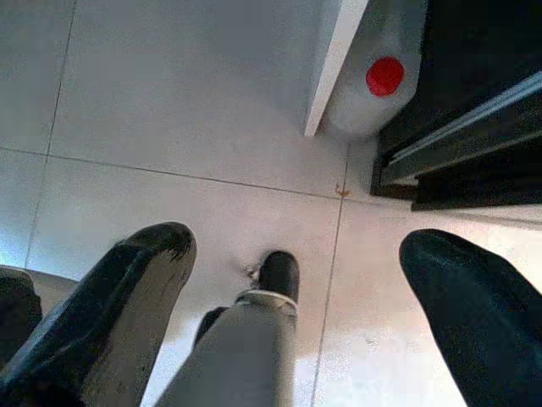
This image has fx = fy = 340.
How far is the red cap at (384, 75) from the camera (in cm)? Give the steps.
Real size ≈ 4.9 cm
Endpoints: (372, 93), (396, 59)
Size in the image = √((396 - 372)² + (93 - 59)²) = 42 px
Depth = focal length · real size / size in the image = 340 · 4.9 / 42 = 39.7 cm
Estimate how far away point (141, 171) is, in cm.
65.2
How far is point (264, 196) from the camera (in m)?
0.639
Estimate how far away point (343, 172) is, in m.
0.635
